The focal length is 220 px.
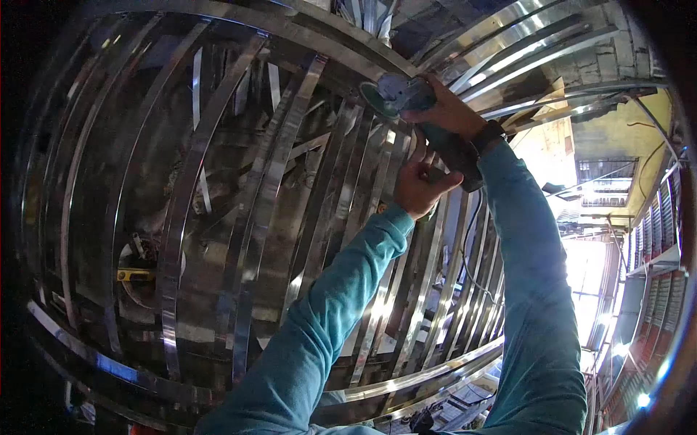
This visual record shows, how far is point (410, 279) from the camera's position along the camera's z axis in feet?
1.657

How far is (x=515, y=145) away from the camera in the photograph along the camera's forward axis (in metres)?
1.575

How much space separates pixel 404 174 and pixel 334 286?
20.5 centimetres

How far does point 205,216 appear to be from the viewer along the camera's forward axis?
3.118ft

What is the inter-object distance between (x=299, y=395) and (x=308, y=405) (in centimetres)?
2.1

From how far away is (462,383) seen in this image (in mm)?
666

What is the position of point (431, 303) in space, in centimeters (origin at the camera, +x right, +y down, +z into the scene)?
(20.8, 22.3, 53.2)

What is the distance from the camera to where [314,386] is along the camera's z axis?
204mm

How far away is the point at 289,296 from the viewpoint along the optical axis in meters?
0.408

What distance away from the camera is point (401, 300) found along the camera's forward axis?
0.508 meters

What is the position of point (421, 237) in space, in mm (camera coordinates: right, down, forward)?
(160, 43, 501)

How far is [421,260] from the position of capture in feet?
1.639

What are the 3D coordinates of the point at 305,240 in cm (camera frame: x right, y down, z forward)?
(-9.2, 4.1, 42.6)

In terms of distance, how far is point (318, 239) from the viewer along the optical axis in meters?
0.406
